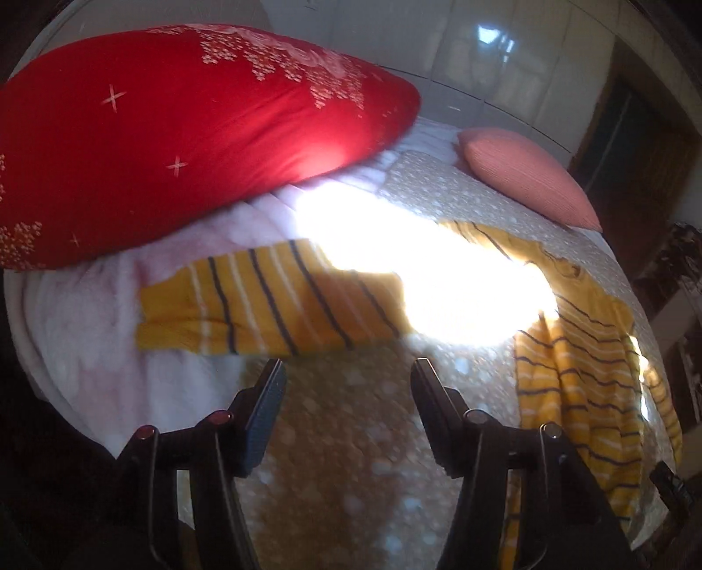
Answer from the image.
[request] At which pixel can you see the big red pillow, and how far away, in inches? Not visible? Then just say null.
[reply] (176, 145), 6.9 inches
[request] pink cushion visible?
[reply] yes
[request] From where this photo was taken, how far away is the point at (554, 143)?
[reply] 56.6 inches
